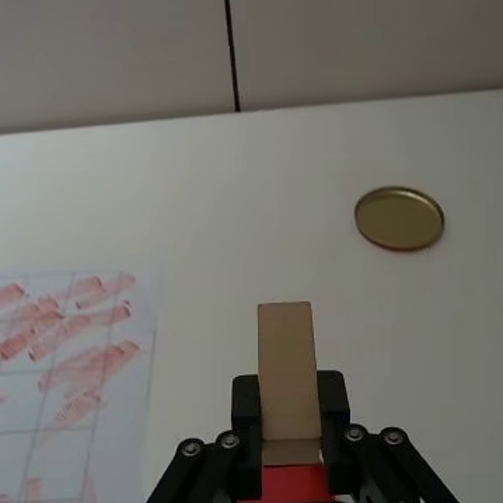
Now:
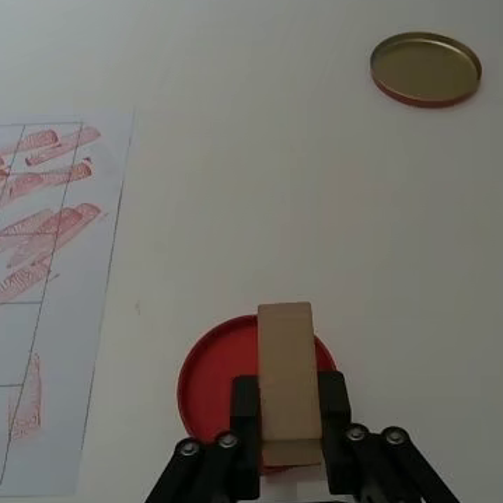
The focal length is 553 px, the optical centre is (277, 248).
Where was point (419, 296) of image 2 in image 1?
[398, 416]
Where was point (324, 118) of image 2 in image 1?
[318, 263]
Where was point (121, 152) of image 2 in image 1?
[154, 295]
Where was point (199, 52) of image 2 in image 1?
[215, 206]
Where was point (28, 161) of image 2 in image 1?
[78, 305]
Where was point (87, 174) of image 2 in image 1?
[127, 315]
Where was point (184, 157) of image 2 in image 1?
[205, 299]
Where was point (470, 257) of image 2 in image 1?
[438, 381]
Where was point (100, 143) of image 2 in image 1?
[135, 288]
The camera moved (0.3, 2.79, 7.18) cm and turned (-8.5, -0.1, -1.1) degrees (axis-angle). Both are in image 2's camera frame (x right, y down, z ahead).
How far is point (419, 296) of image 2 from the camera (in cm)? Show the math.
Match in image 1: (398, 416)
Lens distortion: small
Without the rotation = (398, 416) rotated by (8.5, 0.1, 1.1) degrees = (393, 332)
Parallax in y = 332 − 296 = 36 px
Pixels from centre = 332 − 248 = 84 px
Depth = (focal length × move down − pixels from centre × move ahead) ÷ parallax = (553 × 2.79 − 84 × 7.18) ÷ 36 = (1542.87 − 603.12) ÷ 36 = 939.75 ÷ 36 = 26.1 cm
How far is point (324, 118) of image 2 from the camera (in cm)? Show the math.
Match in image 1: (318, 263)
Lens distortion: small
Without the rotation = (318, 263) rotated by (8.5, 0.1, 1.1) degrees = (320, 181)
Parallax in y = 181 − 118 = 63 px
Pixels from centre = 181 − 248 = -67 px
Depth = (focal length × move down − pixels from centre × move ahead) ÷ parallax = (553 × 2.79 − (-67) × 7.18) ÷ 63 = (1542.87 − (-481.06)) ÷ 63 = 2023.93 ÷ 63 = 32.1 cm
